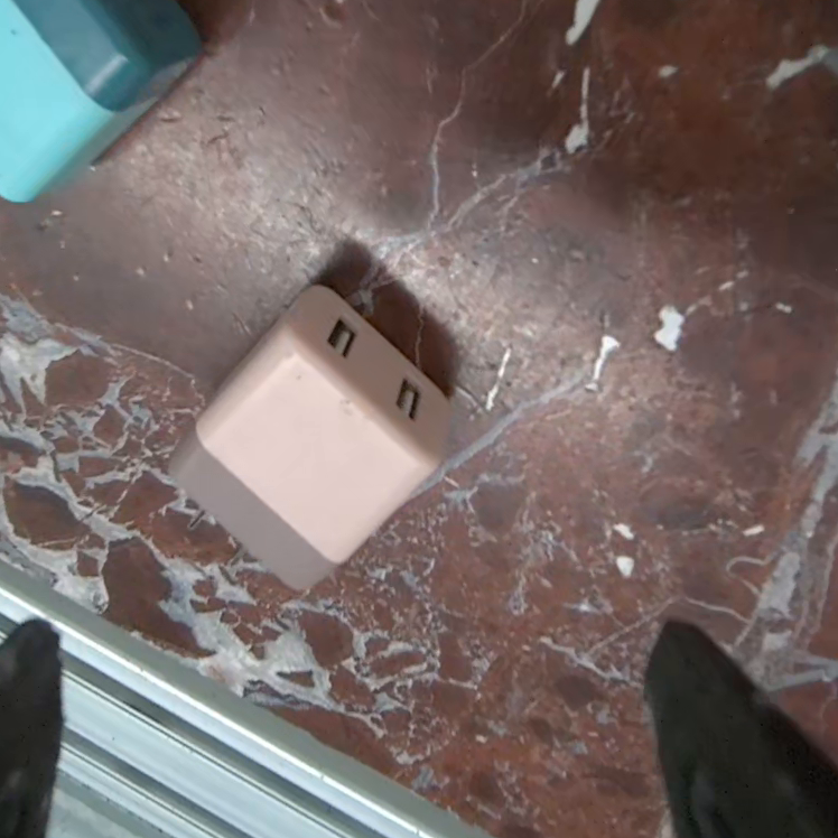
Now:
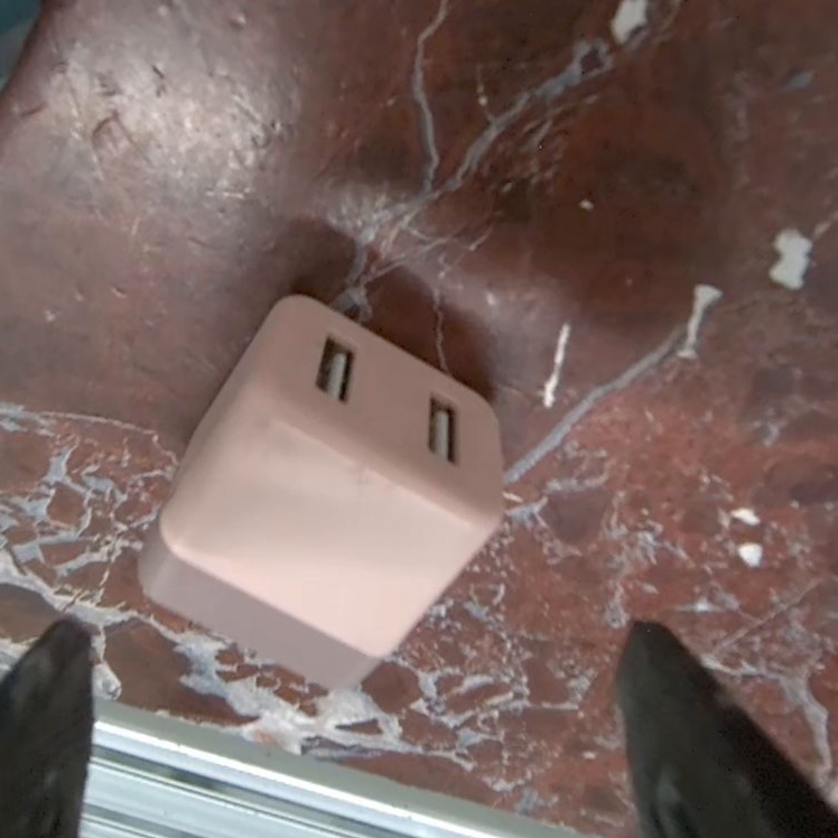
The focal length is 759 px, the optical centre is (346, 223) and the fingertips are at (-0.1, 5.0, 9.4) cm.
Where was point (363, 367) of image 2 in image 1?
[361, 344]
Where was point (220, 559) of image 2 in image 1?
[234, 454]
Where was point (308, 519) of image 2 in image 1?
[304, 430]
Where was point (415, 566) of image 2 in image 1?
[375, 486]
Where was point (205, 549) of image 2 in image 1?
[224, 446]
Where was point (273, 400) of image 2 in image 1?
[295, 341]
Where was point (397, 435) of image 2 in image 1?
[376, 391]
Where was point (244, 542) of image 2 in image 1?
[254, 443]
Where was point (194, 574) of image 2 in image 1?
[212, 464]
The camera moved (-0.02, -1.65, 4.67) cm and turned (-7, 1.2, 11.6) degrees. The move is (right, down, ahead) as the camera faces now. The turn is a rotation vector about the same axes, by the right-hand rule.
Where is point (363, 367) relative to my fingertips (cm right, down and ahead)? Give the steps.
Same point in image 1: (361, 344)
Lens distortion: small
Without the rotation = (361, 344) rotated by (7, -1.2, -11.6) degrees = (360, 247)
Shift in y = 247 - 367 = -120 px
Pixels from centre = 247 - 223 = 24 px
Depth = (focal length × move down - pixels from centre × move ahead) / shift = (759 × (-1.65) - 24 × 4.67) / (-120) = (-1252.35 - 112.08) / (-120) = -1364.43 / (-120) = 11.4 cm
Right of the camera ≈ 0.3 cm
Down from the camera ≈ 2.0 cm
Offset = (right, down, depth) - fingertips = (0.3, 2.0, 11.4) - (-0.1, 5.0, 9.4) = (0.4, -3.0, 2.0) cm
Would the fingertips close on that exact spot? no
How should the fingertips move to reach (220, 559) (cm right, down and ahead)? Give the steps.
Same point in image 1: (234, 454)
Lens distortion: small
Without the rotation = (234, 454) rotated by (7, -1.2, -11.6) degrees = (260, 376)
Shift in y = 376 - 559 = -183 px
Pixels from centre = 376 - 223 = 153 px
Depth = (focal length × move down - pixels from centre × move ahead) / shift = (759 × (-1.65) - 153 × 4.67) / (-183) = (-1252.35 - 714.51) / (-183) = -1966.86 / (-183) = 10.7 cm
Right of the camera ≈ -1.8 cm
Down from the camera ≈ 4.4 cm
Offset = (right, down, depth) - fingertips = (-1.8, 4.4, 10.7) - (-0.1, 5.0, 9.4) = (-1.7, -0.6, 1.3) cm
Would the fingertips close on that exact spot? maybe
